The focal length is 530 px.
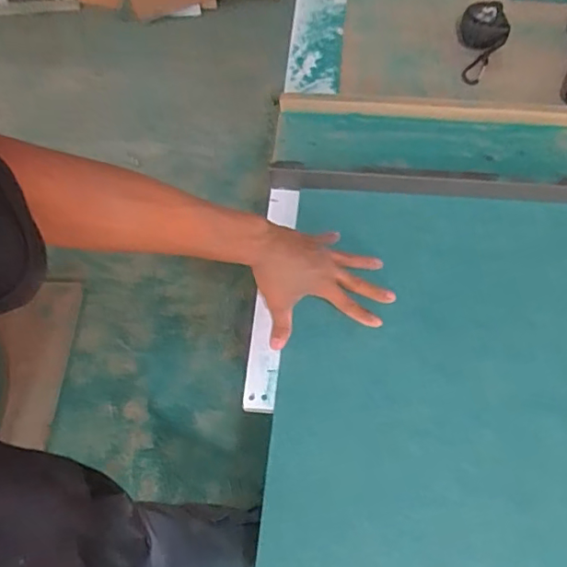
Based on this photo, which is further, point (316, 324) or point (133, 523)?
point (316, 324)

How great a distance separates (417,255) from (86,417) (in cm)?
110.9

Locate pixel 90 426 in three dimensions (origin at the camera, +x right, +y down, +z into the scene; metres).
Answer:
(-0.513, 0.389, 1.417)

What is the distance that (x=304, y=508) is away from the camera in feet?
1.79

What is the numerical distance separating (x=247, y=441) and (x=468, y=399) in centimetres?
88.8

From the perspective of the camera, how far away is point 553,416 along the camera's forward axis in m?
0.56

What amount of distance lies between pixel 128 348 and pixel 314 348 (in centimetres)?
102.8

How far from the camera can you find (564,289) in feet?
2.08

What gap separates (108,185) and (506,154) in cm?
52.9

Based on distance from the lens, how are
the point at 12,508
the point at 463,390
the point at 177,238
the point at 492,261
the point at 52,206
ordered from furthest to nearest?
the point at 492,261 > the point at 463,390 > the point at 177,238 > the point at 52,206 > the point at 12,508

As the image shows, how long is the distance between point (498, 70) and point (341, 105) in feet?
0.84

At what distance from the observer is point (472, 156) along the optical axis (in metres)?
0.73

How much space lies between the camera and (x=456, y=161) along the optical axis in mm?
737

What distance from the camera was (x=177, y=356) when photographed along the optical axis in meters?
1.53

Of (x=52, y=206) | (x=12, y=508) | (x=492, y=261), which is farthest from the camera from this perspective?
(x=492, y=261)

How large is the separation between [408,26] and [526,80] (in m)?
0.20

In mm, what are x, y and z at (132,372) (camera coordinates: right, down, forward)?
(-421, 257, 1496)

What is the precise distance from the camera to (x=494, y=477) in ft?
1.77

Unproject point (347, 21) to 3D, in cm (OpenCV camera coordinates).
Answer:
(10.4, -40.7, 89.1)

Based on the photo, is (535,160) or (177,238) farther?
(535,160)

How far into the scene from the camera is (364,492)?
1.815ft

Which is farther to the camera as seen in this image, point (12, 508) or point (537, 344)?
point (537, 344)

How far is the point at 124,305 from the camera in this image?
1.59 metres
